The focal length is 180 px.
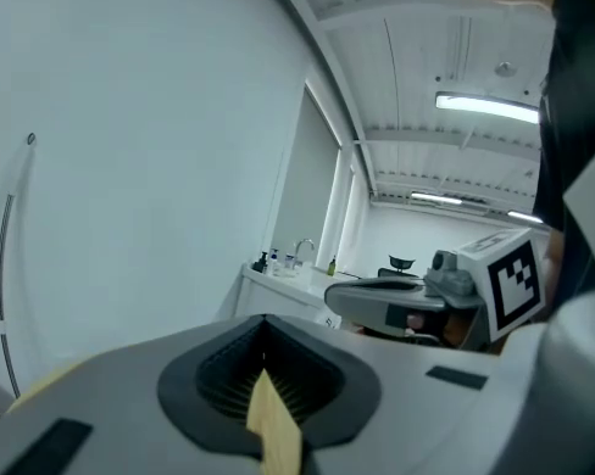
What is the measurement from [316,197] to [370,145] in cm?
170.5

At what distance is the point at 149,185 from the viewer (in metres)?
0.484

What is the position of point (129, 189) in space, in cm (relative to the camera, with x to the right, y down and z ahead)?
(-53.1, -15.3, 42.8)

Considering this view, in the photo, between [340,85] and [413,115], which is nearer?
[340,85]

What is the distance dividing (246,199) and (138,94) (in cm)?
67.0

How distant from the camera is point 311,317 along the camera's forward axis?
2.659ft

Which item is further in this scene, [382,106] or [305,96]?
[382,106]

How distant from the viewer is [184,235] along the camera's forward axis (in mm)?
649

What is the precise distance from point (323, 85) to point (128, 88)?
1.691m

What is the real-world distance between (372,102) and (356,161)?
1181 mm

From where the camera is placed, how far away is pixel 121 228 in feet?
1.400

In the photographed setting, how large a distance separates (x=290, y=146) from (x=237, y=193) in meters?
0.575

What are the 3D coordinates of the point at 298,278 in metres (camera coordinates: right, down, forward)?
(0.008, 0.298, 1.334)

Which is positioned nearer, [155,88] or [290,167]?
[155,88]

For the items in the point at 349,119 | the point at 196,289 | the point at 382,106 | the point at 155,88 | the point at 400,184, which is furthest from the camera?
the point at 400,184

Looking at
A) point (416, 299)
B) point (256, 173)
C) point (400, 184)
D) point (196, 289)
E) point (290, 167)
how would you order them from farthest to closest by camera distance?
point (400, 184)
point (290, 167)
point (256, 173)
point (196, 289)
point (416, 299)

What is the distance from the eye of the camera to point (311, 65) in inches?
47.83

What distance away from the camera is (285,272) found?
1.242 metres

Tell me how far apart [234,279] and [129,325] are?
22.21 inches

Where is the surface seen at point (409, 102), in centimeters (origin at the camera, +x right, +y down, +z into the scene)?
(137.3, -153.1, 174.5)

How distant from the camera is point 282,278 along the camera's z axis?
1.141m

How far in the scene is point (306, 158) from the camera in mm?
1707

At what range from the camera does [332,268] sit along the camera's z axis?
1.604 m
